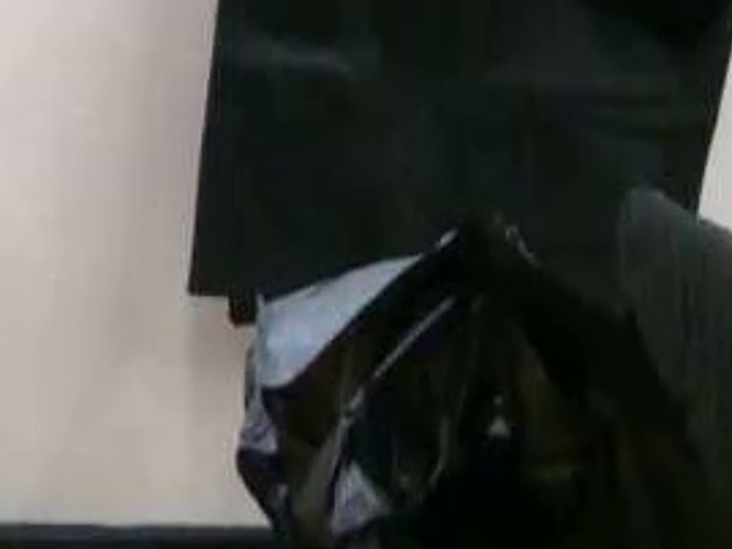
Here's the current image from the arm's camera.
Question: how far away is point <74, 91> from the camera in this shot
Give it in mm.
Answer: 556

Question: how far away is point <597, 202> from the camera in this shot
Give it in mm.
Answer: 614

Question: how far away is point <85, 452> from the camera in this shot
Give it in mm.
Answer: 650

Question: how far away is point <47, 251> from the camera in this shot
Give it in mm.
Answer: 587

